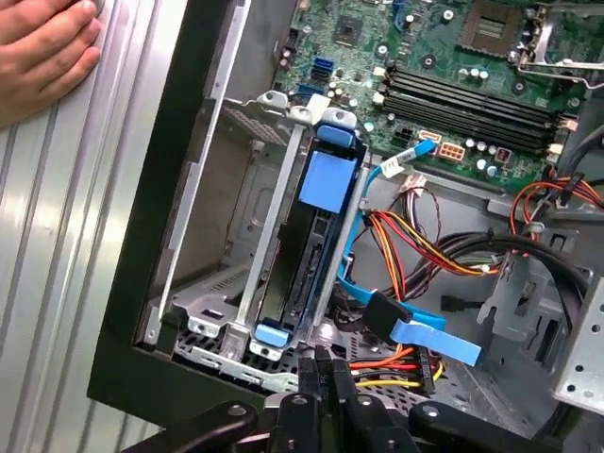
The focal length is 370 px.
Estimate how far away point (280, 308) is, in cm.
19.3
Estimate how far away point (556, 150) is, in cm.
27.9
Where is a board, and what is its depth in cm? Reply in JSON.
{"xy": [361, 24], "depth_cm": 30.9}
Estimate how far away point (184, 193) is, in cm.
18.2
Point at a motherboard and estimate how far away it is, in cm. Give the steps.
Position in the image: (437, 70)
Edge pixels: (290, 34), (579, 109)
Span in pixels = sqrt((579 - 290)^2 + (109 - 34)^2) = 299 px
Actual span: about 24.0 cm
Depth = focal length * actual span / span in pixels = 370 * 24.0 / 299 = 29.7 cm
